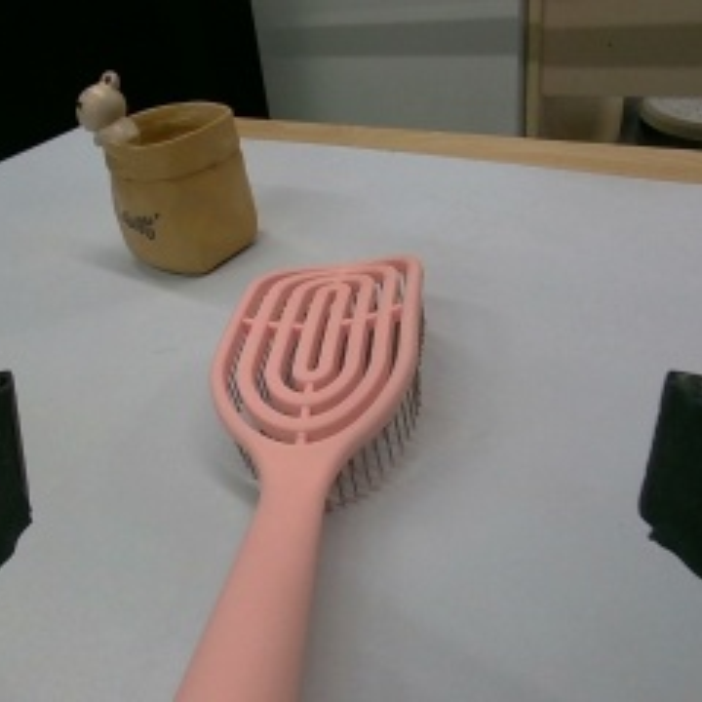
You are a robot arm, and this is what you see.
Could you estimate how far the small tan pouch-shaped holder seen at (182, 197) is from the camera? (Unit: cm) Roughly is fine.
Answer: It's about 33 cm away.
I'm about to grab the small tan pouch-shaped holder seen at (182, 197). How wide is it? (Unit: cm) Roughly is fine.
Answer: Somewhere near 7 cm.
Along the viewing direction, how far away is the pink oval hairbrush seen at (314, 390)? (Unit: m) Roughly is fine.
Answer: 0.21 m from the camera.
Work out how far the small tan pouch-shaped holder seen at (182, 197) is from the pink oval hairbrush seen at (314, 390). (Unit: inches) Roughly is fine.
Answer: Somewhere around 7 in.
